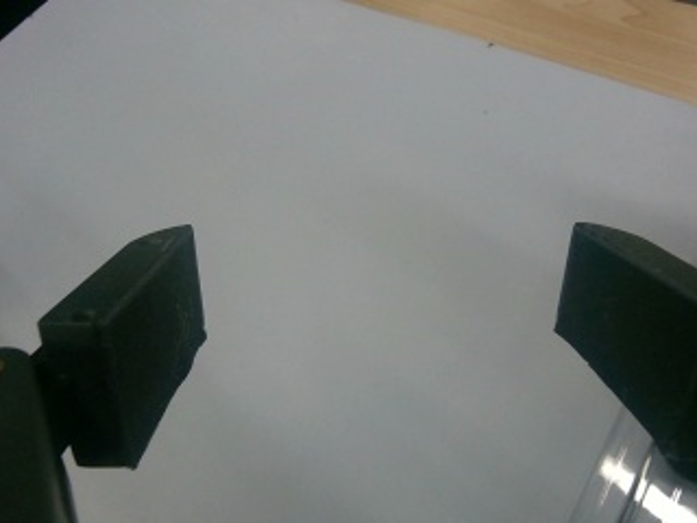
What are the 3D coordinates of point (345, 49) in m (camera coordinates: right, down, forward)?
(-0.002, -0.149, 0.332)

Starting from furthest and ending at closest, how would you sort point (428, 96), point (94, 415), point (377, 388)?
point (428, 96)
point (377, 388)
point (94, 415)

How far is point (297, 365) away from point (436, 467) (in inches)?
3.16

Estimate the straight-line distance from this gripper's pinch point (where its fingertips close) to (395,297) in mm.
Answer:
129

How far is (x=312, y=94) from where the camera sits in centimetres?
31.8

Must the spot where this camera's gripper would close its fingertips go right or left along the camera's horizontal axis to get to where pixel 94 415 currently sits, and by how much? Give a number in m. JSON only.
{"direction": "left", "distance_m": 0.048}

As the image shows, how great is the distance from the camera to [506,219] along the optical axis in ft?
0.808

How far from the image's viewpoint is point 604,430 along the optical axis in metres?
0.193

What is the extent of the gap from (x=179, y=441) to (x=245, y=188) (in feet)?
0.487

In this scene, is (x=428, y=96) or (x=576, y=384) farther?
(x=428, y=96)

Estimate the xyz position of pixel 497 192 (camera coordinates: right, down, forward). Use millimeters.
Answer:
(80, -37, 254)

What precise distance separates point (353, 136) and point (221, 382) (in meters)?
0.164

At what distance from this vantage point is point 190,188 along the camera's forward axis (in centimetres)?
30.3

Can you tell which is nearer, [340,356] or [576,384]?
[576,384]

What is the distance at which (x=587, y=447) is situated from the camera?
192mm

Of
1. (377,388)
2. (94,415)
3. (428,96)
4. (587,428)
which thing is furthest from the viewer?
(428,96)

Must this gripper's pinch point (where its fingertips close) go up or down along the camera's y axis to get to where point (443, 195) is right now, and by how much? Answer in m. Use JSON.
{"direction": "up", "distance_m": 0.043}

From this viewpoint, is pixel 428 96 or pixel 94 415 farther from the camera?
pixel 428 96

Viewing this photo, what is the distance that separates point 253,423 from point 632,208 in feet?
0.701

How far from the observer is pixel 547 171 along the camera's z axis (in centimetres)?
25.3

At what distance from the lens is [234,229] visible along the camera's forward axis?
11.05 inches

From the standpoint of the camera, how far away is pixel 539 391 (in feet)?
0.674

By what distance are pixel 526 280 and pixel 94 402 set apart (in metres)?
0.201

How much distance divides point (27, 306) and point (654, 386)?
0.324 metres

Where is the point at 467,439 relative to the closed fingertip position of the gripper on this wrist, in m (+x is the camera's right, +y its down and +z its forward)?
(0.042, 0.070, 0.091)

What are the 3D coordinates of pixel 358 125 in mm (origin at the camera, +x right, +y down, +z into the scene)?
(6, -85, 297)

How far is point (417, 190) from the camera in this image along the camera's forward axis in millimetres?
266
